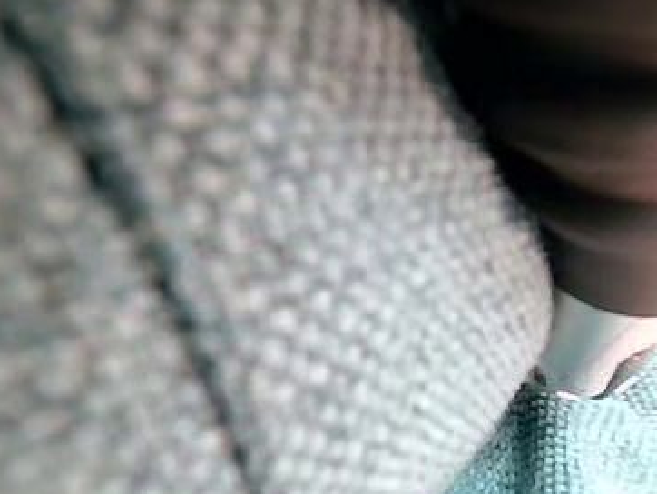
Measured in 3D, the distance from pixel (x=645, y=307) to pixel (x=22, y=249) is seven centimetres.
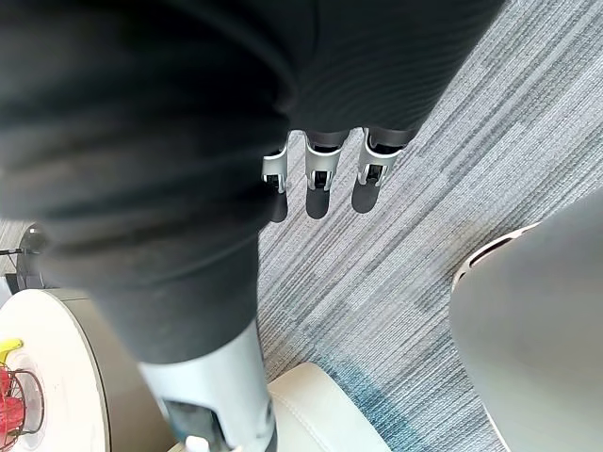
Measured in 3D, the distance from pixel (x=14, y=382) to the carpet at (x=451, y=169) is one hundred two centimetres.
